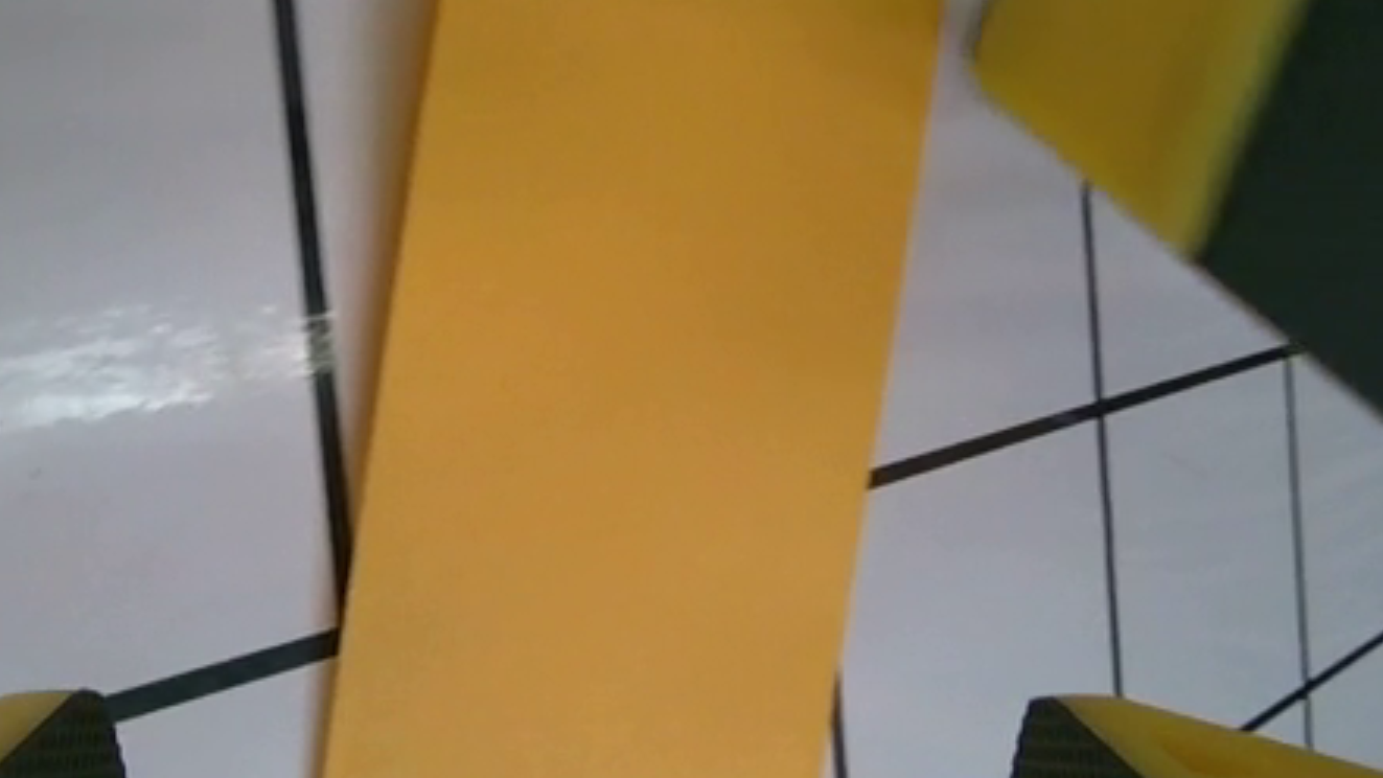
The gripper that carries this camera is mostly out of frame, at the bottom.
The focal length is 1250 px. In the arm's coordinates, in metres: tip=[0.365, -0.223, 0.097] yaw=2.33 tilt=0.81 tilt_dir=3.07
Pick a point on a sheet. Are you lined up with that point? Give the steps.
Sheet: at (635, 478)
Going straight down, the gripper lands at: (159, 583)
Gap right in the image ≈ 0.071 m
Gap up in the image ≈ 0.011 m
Image right, in the arm's axes = (cos(yaw), sin(yaw)) = (cos(2.33), sin(2.33)) = (-0.688, 0.725)
Image up, in the arm's axes = (-sin(yaw), cos(yaw)) = (-0.725, -0.688)
Move = gap right × image right + gap up × image up = 0.071 × (-0.688, 0.725) + 0.011 × (-0.725, -0.688) = (-0.057, 0.044) m
New position = tip + move = (0.365, -0.223) + (-0.057, 0.044) = (0.308, -0.179) m
Length of the move = √((-0.057)² + 0.044²) = 0.072 m
Lined up (within 0.02 m)? 0.072 ≥ 0.02, so no
